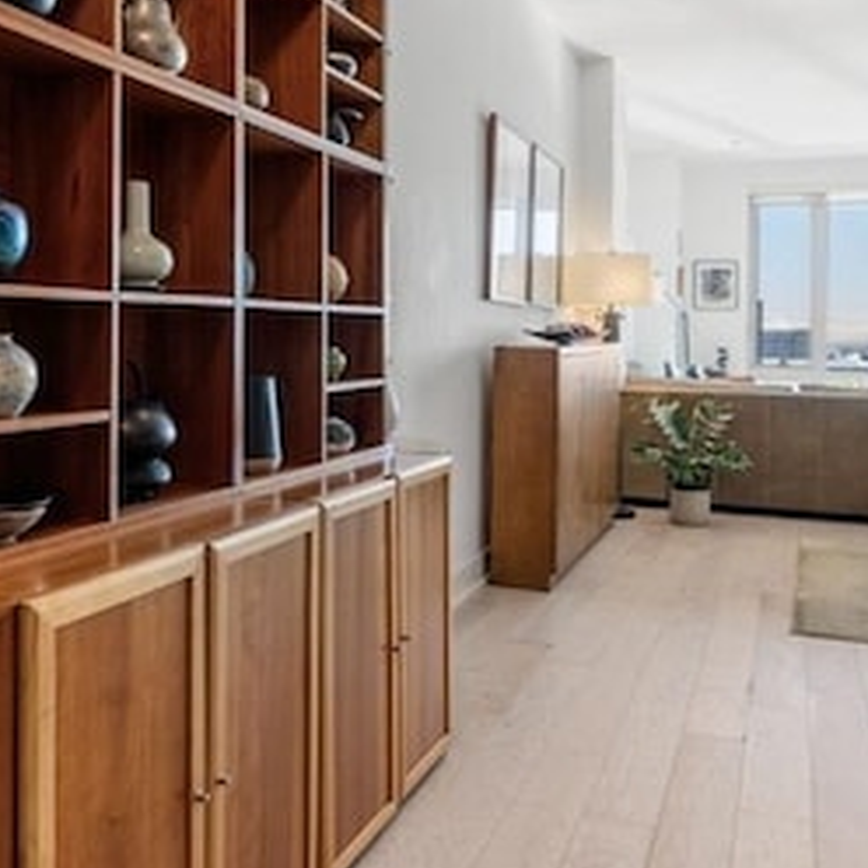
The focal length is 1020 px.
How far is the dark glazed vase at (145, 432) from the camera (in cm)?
189.5
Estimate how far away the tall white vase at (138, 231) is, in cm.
186.9
